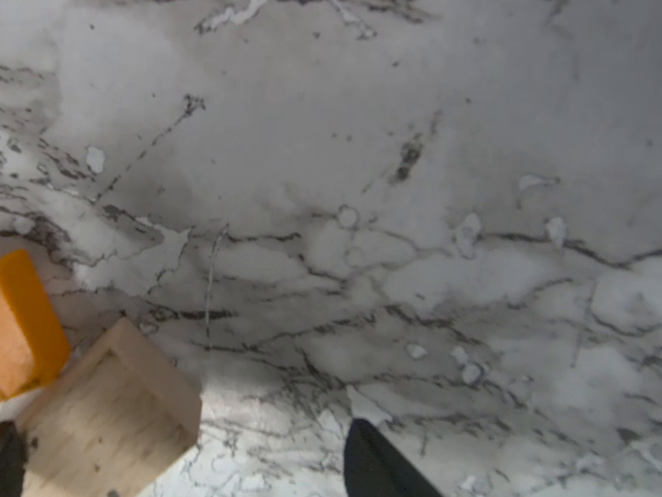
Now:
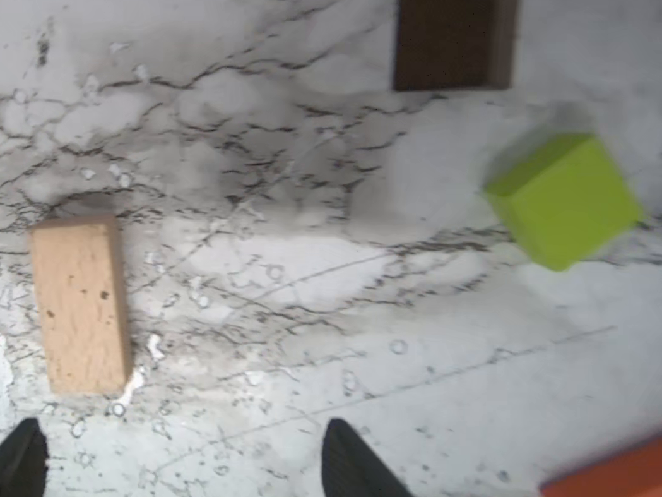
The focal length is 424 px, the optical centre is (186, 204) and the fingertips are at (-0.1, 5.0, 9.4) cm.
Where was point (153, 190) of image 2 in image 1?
[509, 396]
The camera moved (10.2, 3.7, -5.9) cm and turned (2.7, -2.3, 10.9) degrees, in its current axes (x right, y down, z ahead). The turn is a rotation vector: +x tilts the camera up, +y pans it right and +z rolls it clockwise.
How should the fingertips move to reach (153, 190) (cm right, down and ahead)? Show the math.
In image 1: (509, 396)
Lens distortion: small
Without the rotation = (509, 396) rotated by (-2.7, 2.3, -10.9) degrees = (578, 357)
Parallax in x = 578 - 153 = 425 px
Pixels from centre = 578 - 186 = 392 px
Depth = (focal length × move right - pixels from centre × move ahead) / parallax = (424 × 10.2 - 392 × (-5.9)) / 425 = (4324.8 - (-2312.8)) / 425 = 6637.6 / 425 = 15.6 cm
Right of the camera = (x - centre x) × depth / focal length = (153 - 186) × 15.6 / 424 = -1.2 cm
Down from the camera = (y - centre y) × depth / focal length = (190 - 204) × 15.6 / 424 = -0.5 cm
Offset = (right, down, depth) - fingertips = (-1.2, -0.5, 15.6) - (-0.1, 5.0, 9.4) = (-1.1, -5.5, 6.2) cm
Between the fingers? no
